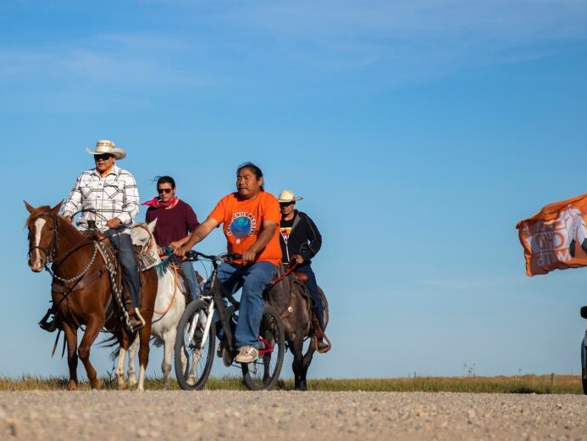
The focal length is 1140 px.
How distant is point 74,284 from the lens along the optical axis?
15322mm

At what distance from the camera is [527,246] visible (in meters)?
31.8

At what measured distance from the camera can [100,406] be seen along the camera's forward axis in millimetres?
9709

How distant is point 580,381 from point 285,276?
12.2 metres

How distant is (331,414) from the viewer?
1022 cm

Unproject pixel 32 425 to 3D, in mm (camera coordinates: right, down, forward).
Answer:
(-1917, 1503, 8397)

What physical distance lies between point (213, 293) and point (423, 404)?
10.5 feet

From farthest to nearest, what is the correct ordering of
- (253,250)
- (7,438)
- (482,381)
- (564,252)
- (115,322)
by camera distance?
(564,252), (482,381), (115,322), (253,250), (7,438)

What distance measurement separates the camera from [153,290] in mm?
16835

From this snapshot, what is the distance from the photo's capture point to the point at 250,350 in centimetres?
1408

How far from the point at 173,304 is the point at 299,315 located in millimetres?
1995

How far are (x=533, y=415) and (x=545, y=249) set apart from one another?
19.8m

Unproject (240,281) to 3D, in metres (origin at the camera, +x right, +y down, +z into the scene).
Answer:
(-0.68, 0.78, 14.57)

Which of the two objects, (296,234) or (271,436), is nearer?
(271,436)

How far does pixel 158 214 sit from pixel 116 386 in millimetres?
3398

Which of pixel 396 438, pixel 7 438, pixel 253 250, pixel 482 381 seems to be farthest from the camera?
pixel 482 381

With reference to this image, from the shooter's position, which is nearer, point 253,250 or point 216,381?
point 253,250

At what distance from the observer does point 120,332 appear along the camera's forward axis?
16727 mm

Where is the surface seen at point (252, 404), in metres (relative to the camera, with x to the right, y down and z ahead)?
(-0.37, 1.69, 10.45)

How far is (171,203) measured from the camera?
62.5 feet

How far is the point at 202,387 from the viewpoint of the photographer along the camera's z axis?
14105mm

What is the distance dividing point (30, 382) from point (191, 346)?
15.1 ft

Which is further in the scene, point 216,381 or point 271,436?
point 216,381
